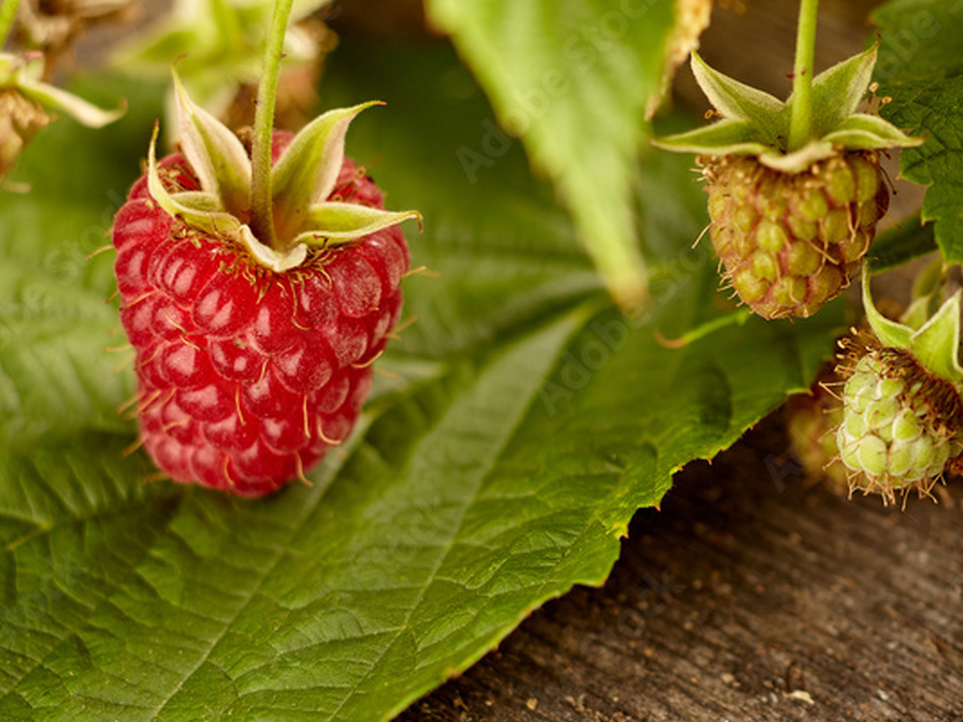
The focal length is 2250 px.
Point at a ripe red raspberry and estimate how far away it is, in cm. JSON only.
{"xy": [251, 337], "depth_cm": 16.5}
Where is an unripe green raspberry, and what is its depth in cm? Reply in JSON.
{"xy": [792, 227], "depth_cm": 15.7}
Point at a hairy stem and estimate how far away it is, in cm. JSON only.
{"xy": [285, 20], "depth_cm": 15.9}
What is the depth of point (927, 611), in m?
0.18
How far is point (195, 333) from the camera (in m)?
0.17
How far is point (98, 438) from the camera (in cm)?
18.9
